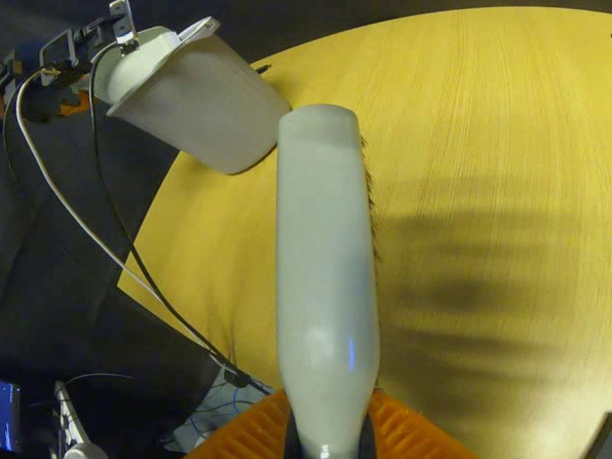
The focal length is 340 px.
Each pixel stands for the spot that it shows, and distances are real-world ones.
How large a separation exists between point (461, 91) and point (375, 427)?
0.403 meters

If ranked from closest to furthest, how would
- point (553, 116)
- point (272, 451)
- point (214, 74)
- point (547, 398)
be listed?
point (272, 451) → point (547, 398) → point (553, 116) → point (214, 74)

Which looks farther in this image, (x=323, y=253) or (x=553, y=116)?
(x=553, y=116)

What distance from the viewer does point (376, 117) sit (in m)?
0.398

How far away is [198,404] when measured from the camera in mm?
1298

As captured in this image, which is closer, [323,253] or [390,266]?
[323,253]

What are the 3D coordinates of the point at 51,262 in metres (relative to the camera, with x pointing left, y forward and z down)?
(0.806, 0.806, 0.090)

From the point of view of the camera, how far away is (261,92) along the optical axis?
0.430 m

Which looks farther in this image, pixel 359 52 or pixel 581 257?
pixel 359 52

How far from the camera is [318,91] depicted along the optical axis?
0.502 m

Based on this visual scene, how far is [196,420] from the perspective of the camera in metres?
1.257

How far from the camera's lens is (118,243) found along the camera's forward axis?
0.965m

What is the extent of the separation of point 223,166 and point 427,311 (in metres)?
0.387

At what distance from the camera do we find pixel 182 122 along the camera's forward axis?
1.311 ft

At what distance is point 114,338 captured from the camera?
3.234ft

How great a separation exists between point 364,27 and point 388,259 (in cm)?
55.5

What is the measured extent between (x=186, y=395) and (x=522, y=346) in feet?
4.822

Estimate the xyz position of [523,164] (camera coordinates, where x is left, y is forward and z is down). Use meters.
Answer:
(-0.208, 0.263, -0.077)

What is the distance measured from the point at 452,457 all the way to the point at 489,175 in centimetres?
28.6

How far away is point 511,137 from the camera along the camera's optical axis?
0.921 feet

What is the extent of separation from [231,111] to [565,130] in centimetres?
40.5

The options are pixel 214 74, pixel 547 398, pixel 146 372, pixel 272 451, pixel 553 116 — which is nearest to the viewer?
pixel 272 451

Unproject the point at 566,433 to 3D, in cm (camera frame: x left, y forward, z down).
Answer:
(-20.0, 14.1, 16.9)
